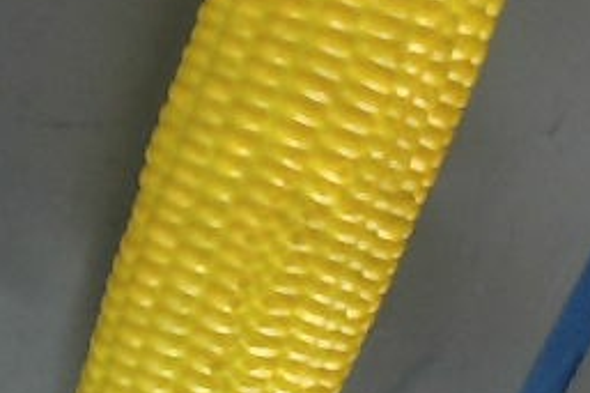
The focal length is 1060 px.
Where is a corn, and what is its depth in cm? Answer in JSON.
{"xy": [338, 47], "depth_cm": 17.4}
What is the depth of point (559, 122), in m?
0.226
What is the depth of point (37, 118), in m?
0.212
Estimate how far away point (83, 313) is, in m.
0.220
